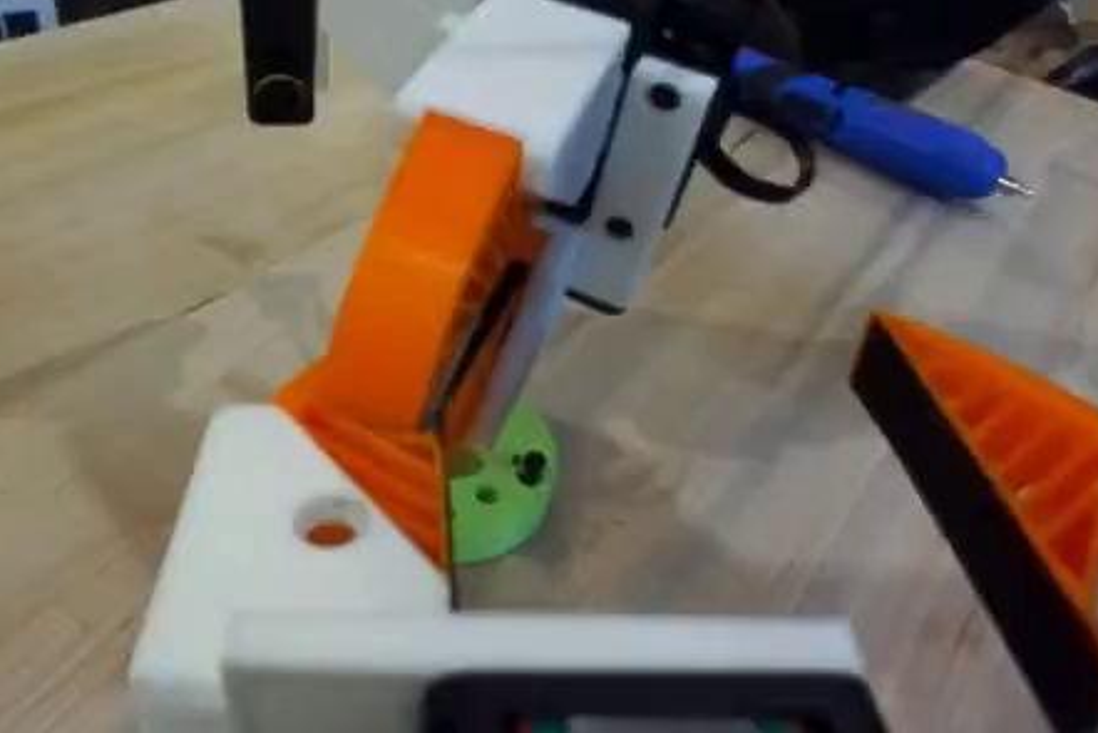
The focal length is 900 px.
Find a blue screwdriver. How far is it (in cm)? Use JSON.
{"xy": [907, 145], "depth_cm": 60.6}
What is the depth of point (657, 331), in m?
0.462
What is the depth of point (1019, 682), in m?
0.327
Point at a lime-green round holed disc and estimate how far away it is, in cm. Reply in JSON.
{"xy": [498, 498], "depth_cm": 33.9}
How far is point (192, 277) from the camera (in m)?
0.450
